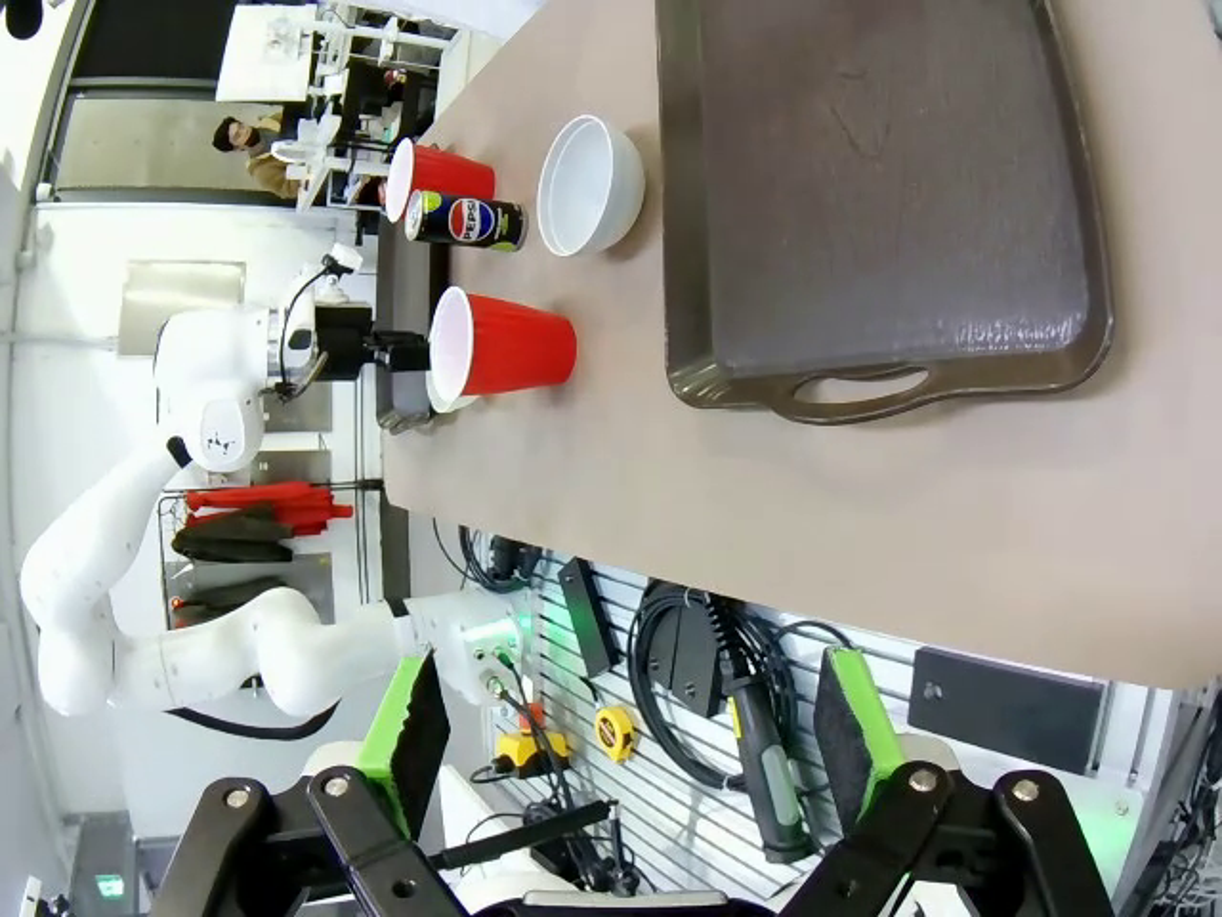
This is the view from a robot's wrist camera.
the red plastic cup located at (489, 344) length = 5.2 inches.
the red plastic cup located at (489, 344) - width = 3.1 inches.
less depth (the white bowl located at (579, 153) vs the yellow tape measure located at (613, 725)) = The white bowl.
